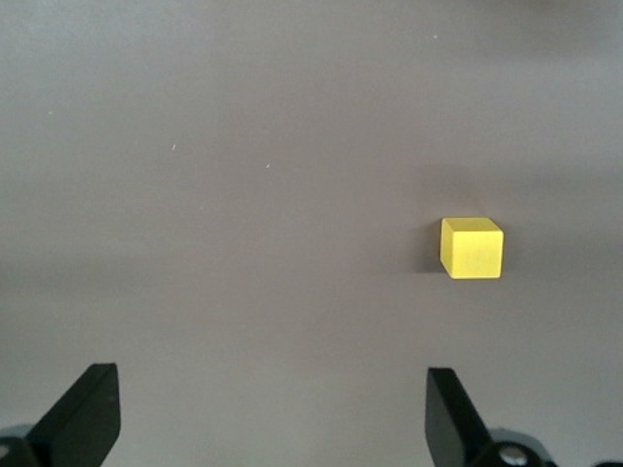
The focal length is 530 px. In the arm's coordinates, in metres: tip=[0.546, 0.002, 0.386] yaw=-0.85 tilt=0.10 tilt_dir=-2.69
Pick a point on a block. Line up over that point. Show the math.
Block: pixel (471, 249)
Spot straight below the gripper: (307, 169)
Offset right in the picture ≈ 0.161 m
Offset up in the picture ≈ -0.072 m
Picture right, in the arm's axes = (cos(yaw), sin(yaw)) = (cos(-0.85), sin(-0.85)) = (0.660, -0.751)
Picture up, in the arm's axes = (-sin(yaw), cos(yaw)) = (0.751, 0.660)
Move = offset right * picture right + offset up * picture up = 0.161 * (0.660, -0.751) + (-0.072) * (0.751, 0.660) = (0.052, -0.168) m
Goal = tip + move = (0.546, 0.002) + (0.052, -0.168) = (0.598, -0.166) m
Length of the move = sqrt(0.052^2 + (-0.168)^2) = 0.176 m
Lined up already (within 0.02 m)? 0.176 >= 0.02, so no
